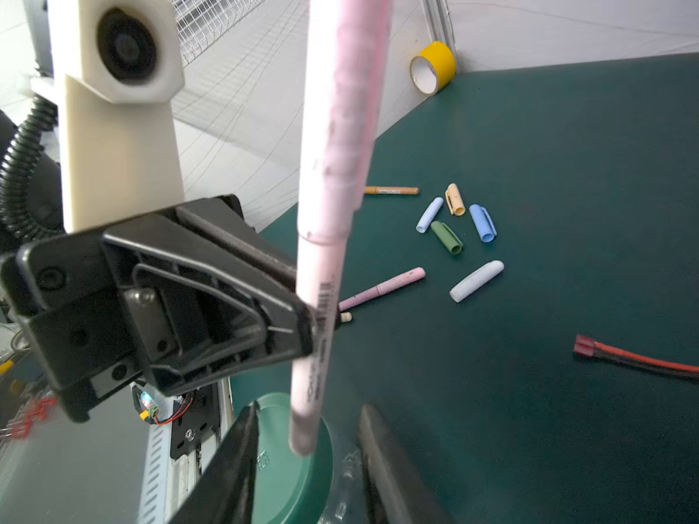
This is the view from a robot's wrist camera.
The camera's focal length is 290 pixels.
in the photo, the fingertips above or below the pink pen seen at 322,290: below
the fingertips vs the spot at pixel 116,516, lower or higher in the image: higher
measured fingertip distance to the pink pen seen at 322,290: 4.5 centimeters
